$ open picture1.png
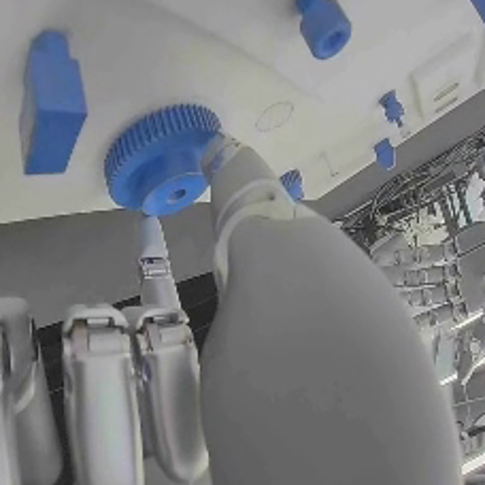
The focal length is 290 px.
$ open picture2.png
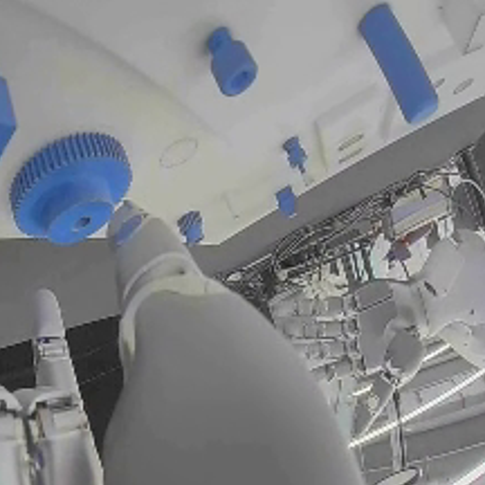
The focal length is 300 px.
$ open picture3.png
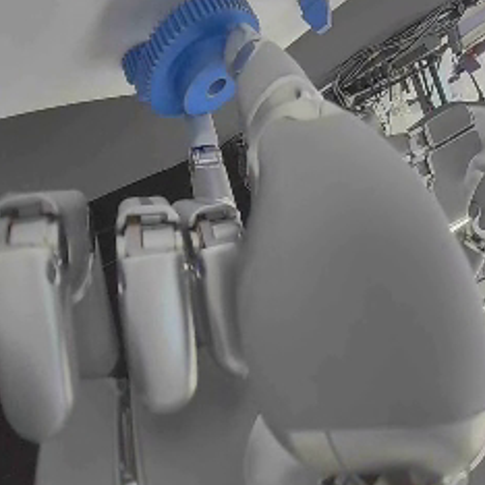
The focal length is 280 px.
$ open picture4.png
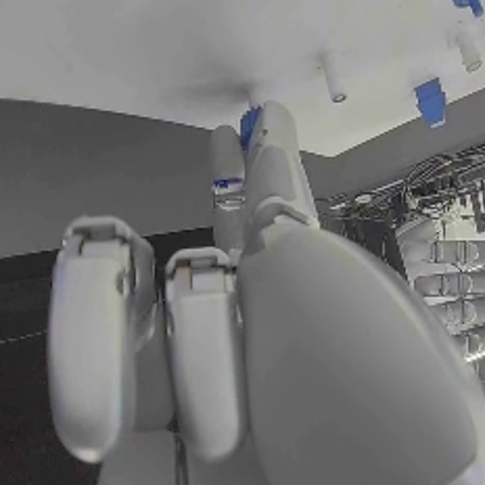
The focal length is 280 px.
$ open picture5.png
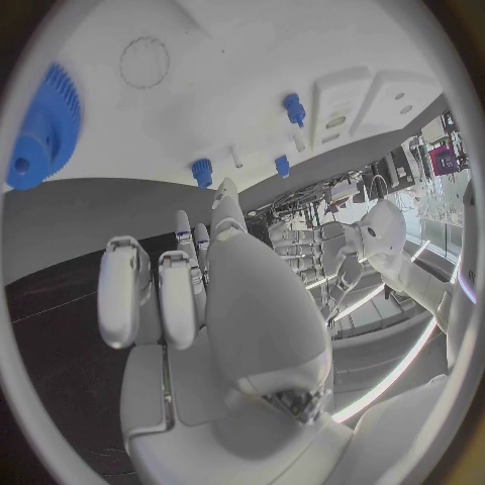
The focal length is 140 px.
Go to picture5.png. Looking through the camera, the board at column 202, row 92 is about 0.06 m away.
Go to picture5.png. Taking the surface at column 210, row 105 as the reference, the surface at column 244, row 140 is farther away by 0.05 m.
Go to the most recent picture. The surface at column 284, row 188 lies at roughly 0.44 m from the camera.
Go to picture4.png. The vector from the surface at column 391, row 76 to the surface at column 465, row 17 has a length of 0.05 m.
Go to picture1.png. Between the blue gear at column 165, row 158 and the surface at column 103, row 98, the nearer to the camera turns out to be the surface at column 103, row 98.
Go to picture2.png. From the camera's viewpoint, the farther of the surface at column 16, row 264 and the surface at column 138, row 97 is the surface at column 16, row 264.
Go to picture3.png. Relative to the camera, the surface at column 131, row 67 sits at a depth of 0.13 m.
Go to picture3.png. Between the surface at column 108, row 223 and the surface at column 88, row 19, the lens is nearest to the surface at column 88, row 19.
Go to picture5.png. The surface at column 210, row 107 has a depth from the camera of 0.07 m.
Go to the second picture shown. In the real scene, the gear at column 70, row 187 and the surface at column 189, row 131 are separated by 0.07 m, point to point.
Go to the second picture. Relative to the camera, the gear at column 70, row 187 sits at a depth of 0.12 m.
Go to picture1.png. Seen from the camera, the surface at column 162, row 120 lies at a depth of 0.11 m.
